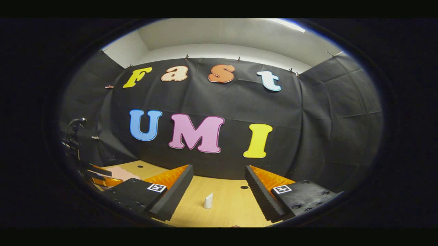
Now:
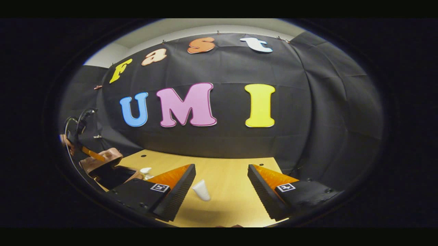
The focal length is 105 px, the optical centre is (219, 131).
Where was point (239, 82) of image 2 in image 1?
[246, 120]
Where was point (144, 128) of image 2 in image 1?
[149, 143]
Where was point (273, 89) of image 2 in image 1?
[271, 129]
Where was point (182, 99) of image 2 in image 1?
[195, 128]
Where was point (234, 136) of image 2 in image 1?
[232, 163]
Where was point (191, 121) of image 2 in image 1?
[199, 147]
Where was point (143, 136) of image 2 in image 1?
[144, 149]
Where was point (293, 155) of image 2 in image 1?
hidden
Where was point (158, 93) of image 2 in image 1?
[173, 117]
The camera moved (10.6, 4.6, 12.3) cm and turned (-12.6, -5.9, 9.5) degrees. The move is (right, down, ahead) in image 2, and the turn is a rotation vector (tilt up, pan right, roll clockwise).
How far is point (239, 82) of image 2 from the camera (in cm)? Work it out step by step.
Match in image 1: (246, 120)
Lens distortion: too large to triangulate
Depth ~ 49.9 cm
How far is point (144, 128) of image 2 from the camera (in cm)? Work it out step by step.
Match in image 1: (149, 143)
Lens distortion: too large to triangulate
Depth ~ 66.9 cm
